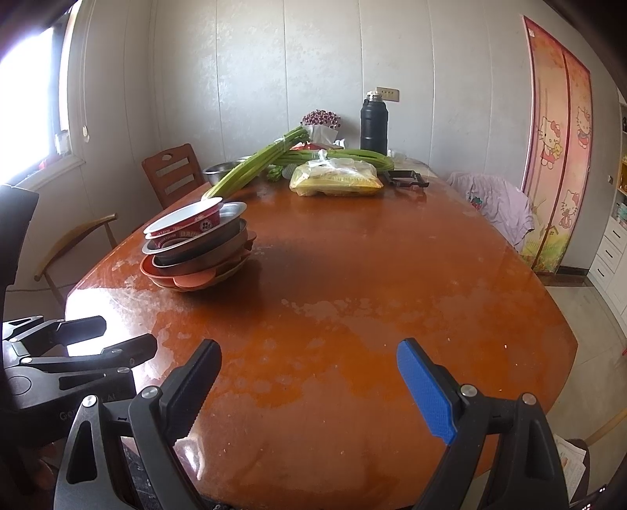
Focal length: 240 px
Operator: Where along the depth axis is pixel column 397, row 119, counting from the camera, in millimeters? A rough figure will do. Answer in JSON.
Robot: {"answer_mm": 1023}
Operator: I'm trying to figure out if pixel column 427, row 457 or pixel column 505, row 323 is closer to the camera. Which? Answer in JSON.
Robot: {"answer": "pixel column 427, row 457"}
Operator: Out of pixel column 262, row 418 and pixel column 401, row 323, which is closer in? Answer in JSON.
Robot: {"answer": "pixel column 262, row 418"}
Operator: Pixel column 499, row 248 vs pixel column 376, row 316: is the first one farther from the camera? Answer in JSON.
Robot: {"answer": true}
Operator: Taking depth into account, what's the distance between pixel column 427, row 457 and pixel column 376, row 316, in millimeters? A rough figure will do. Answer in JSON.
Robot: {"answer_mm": 151}
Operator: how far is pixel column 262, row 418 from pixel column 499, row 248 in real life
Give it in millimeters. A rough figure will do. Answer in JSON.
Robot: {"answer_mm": 462}
